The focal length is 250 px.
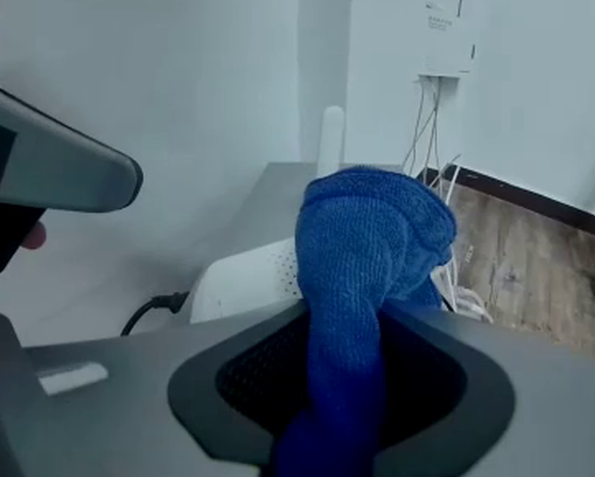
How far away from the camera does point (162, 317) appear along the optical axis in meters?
0.42

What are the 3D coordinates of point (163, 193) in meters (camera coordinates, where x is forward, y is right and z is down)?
(0.346, -0.192, -0.056)

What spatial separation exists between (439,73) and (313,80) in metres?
0.44

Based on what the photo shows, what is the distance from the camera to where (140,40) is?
21.6 cm

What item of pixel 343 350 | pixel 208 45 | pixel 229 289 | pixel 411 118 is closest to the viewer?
pixel 343 350

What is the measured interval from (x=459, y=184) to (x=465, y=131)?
0.24m

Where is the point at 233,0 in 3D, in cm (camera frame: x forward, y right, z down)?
(24.9, -10.9, -31.4)

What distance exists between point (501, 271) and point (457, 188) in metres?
0.44

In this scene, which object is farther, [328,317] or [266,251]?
[266,251]

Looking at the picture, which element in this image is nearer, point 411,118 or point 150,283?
point 150,283

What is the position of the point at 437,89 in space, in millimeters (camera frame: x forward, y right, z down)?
(580, 417, -441)

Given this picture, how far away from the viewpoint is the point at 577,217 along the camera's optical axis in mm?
612

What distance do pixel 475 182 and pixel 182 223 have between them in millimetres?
1059

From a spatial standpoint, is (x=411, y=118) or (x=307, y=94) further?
(x=411, y=118)

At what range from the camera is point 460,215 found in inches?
30.63

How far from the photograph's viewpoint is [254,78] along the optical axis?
345 millimetres

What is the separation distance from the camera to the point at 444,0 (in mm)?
392

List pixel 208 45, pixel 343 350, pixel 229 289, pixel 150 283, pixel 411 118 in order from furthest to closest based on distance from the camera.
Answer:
pixel 411 118 > pixel 150 283 > pixel 208 45 > pixel 229 289 > pixel 343 350

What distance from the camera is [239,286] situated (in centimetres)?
17.3

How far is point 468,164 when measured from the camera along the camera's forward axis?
847 mm

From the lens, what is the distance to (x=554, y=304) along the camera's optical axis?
47.9 cm

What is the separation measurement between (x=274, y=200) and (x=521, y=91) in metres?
0.95

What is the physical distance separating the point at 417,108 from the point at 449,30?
25.3cm
